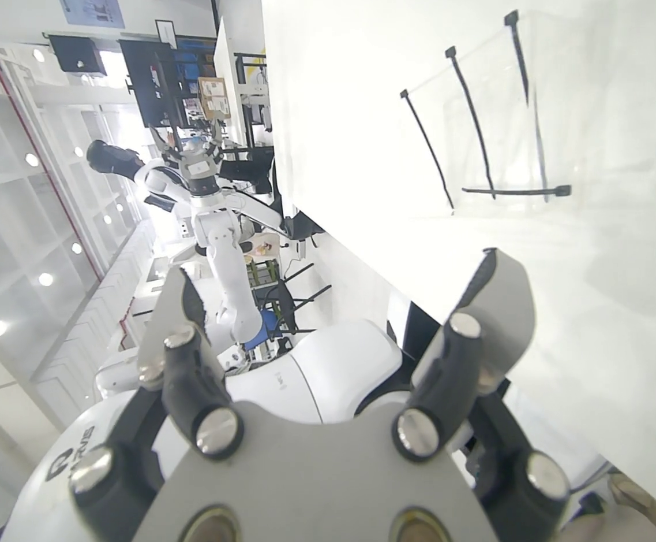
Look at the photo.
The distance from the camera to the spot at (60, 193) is 477 centimeters.
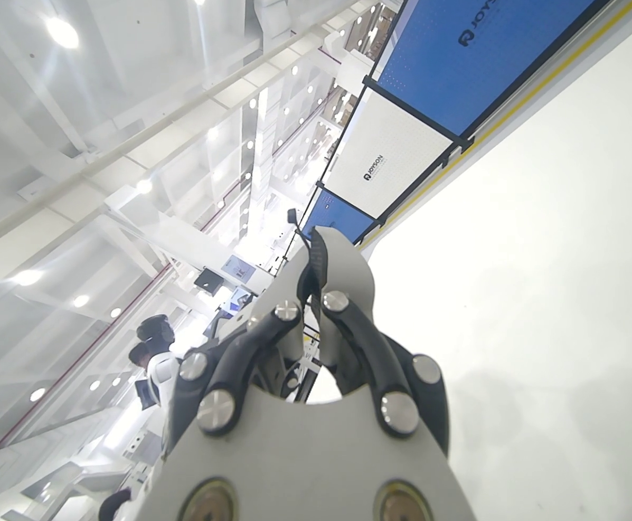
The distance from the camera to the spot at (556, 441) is 15 centimeters.
